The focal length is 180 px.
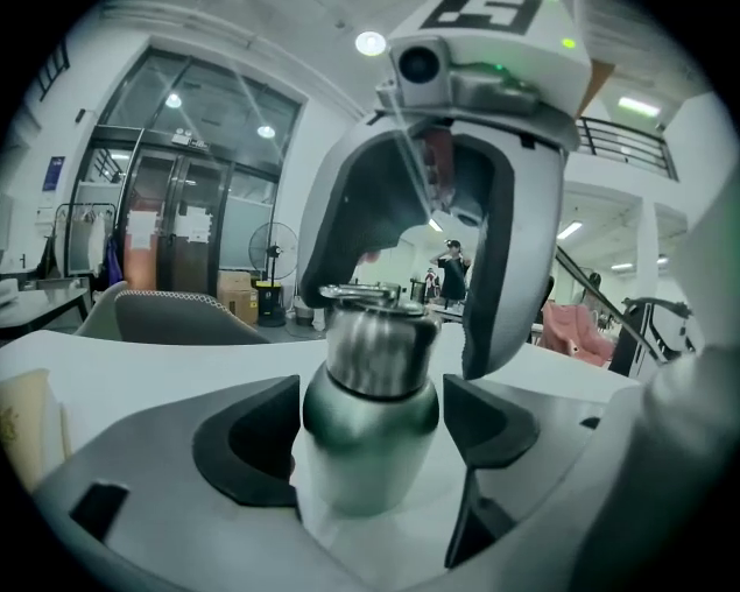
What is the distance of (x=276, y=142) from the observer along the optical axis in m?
2.424

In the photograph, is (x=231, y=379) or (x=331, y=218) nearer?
(x=331, y=218)

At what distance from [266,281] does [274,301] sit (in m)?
0.356

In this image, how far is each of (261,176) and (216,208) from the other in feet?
3.157

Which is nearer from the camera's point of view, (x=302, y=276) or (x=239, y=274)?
(x=302, y=276)

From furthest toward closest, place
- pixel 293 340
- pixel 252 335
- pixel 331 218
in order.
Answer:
1. pixel 293 340
2. pixel 252 335
3. pixel 331 218

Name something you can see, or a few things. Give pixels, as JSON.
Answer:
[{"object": "round brushed-steel lid", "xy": [367, 297]}]

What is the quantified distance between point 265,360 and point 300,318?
2391mm

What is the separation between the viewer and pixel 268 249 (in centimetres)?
219.6

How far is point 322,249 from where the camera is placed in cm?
9.1

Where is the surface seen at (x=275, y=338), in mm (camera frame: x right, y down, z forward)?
(-1117, 507, 1921)

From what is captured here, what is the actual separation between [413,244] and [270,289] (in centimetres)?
399.0

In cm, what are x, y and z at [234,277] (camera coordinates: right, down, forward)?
(-205.5, -26.9, 230.0)

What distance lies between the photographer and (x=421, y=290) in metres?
4.530

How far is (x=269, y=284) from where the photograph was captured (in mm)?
2518

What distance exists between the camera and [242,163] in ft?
7.063

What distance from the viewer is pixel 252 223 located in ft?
8.552

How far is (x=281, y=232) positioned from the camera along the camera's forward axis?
7.953ft
